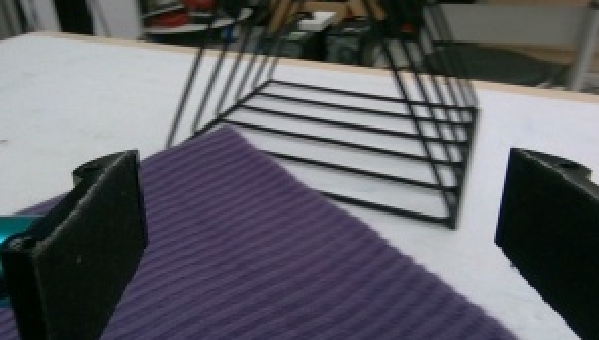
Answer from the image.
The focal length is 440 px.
less depth (the rack at 343,104 vs the point at 45,274): The point at 45,274
depth to the point at 585,284: 79 millimeters
depth of the point at 164,175: 239 millimeters
depth separation the point at 539,245 to the point at 173,67: 384 millimeters
real distance the rack at 343,104 to the point at 173,67: 209 millimeters
the point at 195,215 depth value: 218 millimeters
